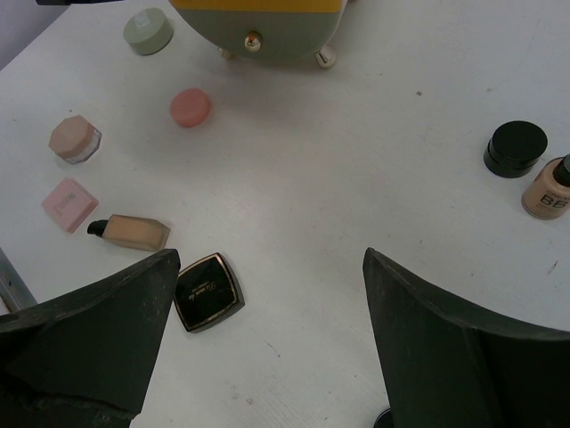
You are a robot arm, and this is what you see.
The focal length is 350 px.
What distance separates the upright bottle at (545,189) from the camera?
28.6cm
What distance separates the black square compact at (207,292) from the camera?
35.5cm
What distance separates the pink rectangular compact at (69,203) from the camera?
46.7cm
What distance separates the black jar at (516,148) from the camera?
31.7cm
